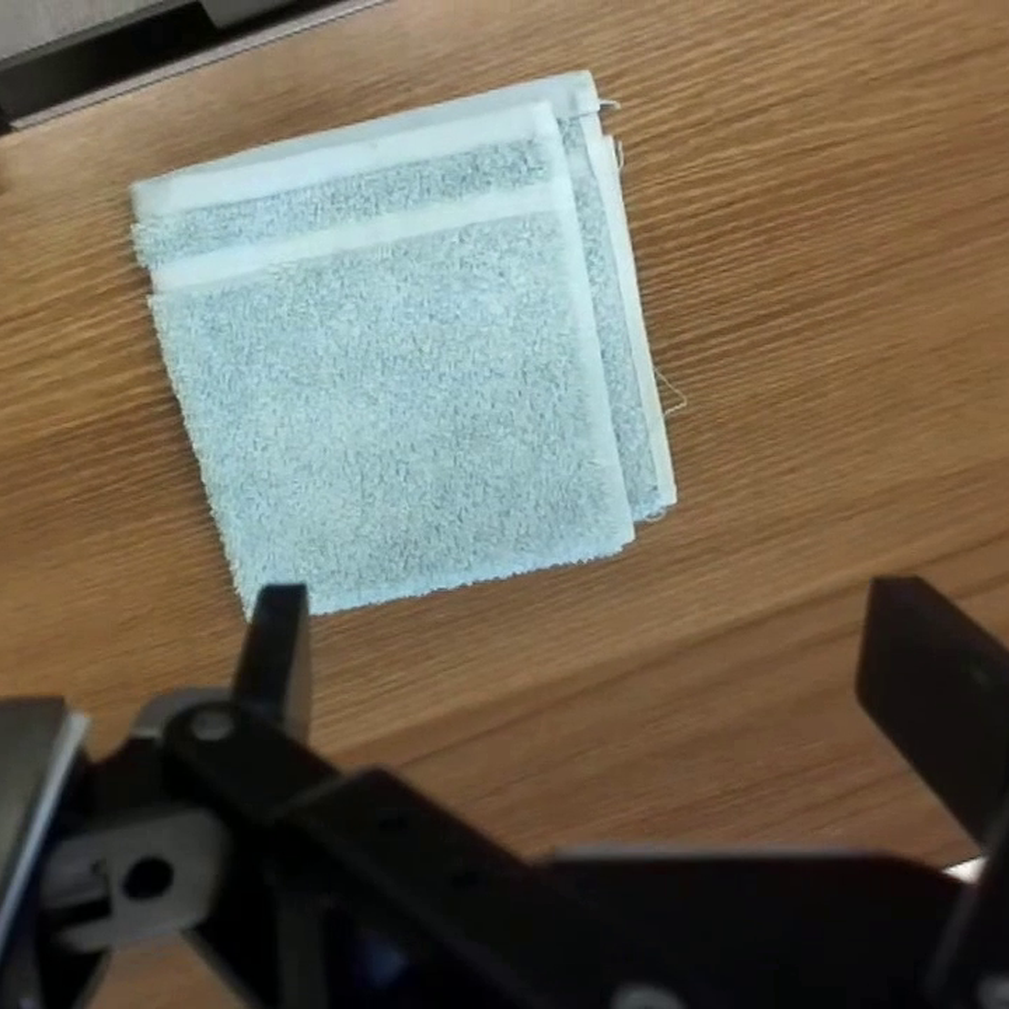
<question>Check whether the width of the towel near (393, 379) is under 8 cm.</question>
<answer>No</answer>
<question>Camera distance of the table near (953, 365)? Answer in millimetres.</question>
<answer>407 mm</answer>
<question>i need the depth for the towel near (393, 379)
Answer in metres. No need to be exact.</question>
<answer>0.37 m</answer>
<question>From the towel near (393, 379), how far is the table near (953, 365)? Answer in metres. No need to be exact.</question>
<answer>0.22 m</answer>
